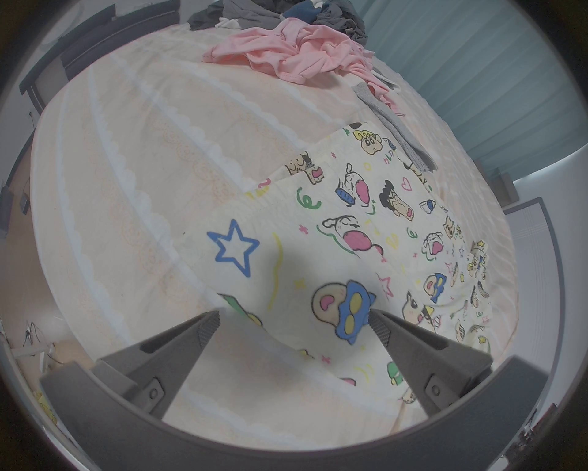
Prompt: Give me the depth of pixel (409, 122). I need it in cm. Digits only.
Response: 28.7

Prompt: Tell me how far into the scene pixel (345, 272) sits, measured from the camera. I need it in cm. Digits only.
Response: 10.3

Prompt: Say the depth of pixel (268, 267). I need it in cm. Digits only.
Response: 8.4

